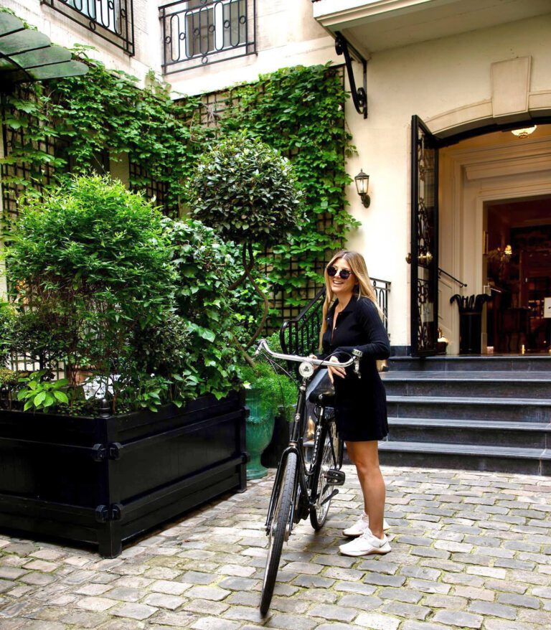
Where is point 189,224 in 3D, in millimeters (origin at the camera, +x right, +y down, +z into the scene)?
(-683, -717, 4539)

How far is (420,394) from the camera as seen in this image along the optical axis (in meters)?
6.23

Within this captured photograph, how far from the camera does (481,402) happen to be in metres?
5.61

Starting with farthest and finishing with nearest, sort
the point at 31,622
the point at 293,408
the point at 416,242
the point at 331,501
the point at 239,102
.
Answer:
the point at 239,102 > the point at 416,242 > the point at 293,408 > the point at 331,501 > the point at 31,622

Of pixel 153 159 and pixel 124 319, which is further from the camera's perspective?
pixel 153 159

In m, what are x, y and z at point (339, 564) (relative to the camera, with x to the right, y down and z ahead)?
(0.35, 1.35, 3.11)

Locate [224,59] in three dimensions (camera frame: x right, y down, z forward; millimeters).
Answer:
(-796, -3967, 8914)

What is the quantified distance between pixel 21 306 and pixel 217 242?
164cm

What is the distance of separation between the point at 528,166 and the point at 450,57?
251 cm

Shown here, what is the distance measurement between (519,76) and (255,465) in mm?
5586

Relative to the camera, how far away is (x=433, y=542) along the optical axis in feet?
11.2

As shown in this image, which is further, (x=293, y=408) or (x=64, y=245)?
(x=293, y=408)

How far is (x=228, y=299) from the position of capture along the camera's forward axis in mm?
4539

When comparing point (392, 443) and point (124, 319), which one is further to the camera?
point (392, 443)

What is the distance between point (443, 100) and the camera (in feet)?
24.5

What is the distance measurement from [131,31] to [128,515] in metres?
7.82

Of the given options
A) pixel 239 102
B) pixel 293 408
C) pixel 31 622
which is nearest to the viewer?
pixel 31 622

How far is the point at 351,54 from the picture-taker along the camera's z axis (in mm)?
7637

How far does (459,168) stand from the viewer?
9.28 metres

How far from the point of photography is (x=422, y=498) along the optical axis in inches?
168

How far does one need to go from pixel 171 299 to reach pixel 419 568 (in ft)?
7.04

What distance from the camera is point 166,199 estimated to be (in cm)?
923

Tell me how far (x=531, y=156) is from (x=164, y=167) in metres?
5.71
